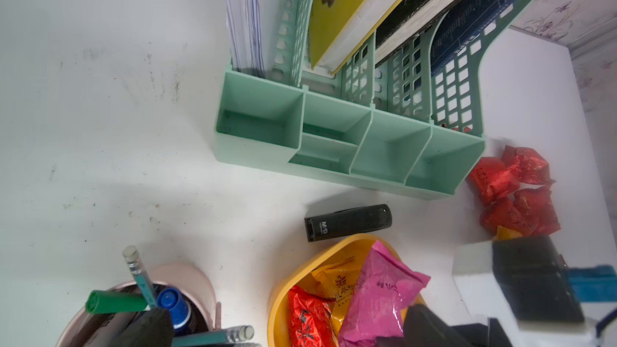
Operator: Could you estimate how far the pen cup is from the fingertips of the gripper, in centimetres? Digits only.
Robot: 16.4
